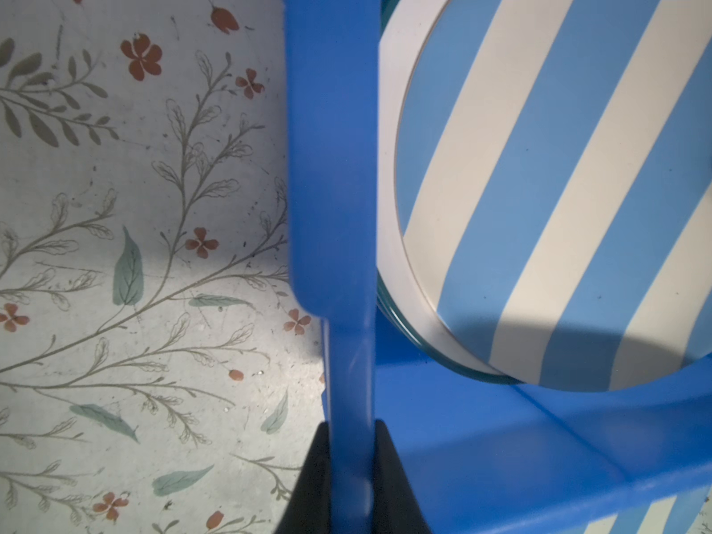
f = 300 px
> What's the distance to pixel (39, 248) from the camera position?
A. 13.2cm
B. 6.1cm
A
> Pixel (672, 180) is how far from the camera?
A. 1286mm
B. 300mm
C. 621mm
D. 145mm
D
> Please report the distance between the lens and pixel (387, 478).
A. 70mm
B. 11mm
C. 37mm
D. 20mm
A
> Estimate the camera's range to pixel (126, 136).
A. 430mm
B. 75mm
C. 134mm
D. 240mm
C
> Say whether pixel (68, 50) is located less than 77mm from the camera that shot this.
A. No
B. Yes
A
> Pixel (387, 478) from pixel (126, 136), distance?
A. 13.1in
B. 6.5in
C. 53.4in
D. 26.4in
B
